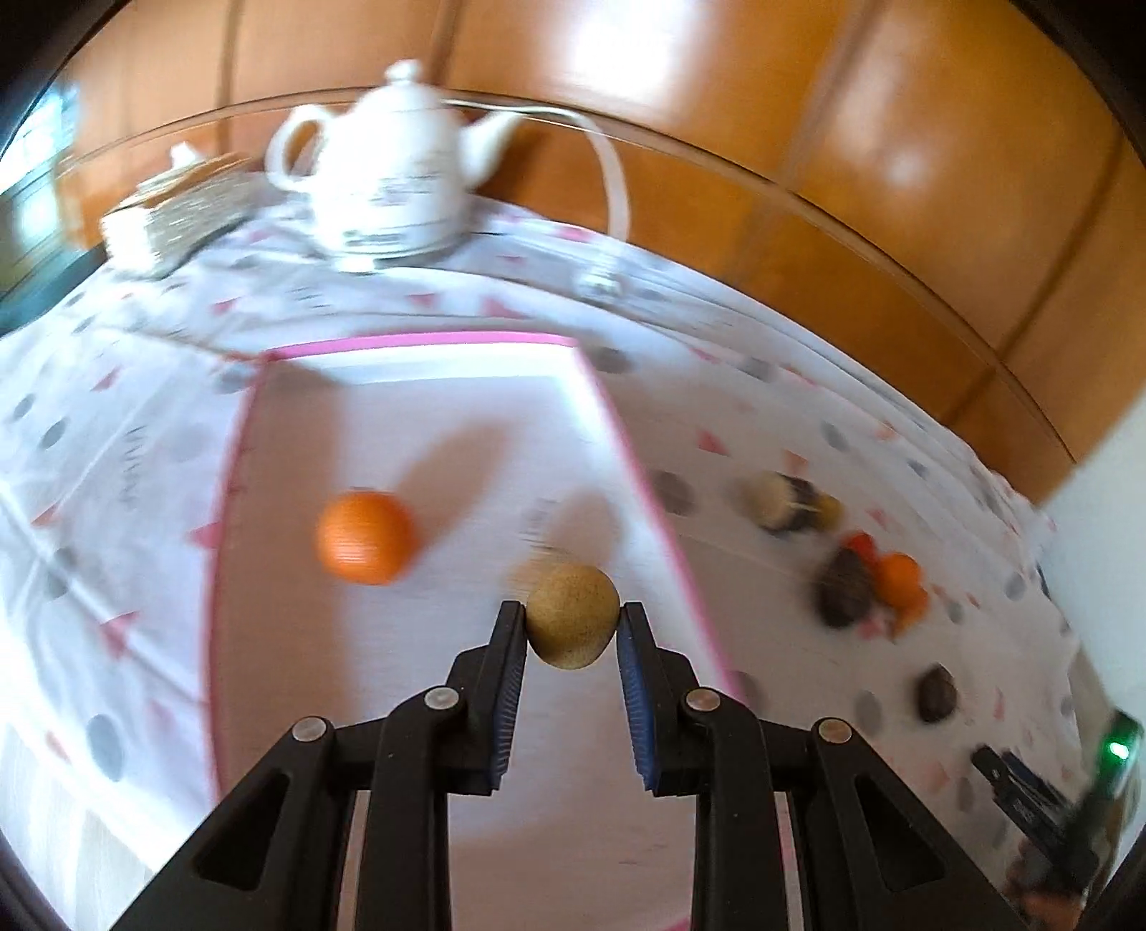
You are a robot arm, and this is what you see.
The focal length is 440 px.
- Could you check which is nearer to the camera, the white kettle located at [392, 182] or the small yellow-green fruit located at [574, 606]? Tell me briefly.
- Pretty sure it's the small yellow-green fruit.
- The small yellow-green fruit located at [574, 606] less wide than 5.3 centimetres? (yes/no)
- yes
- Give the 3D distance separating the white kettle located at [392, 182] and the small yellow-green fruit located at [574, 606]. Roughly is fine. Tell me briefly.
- Straight line: 35 centimetres.
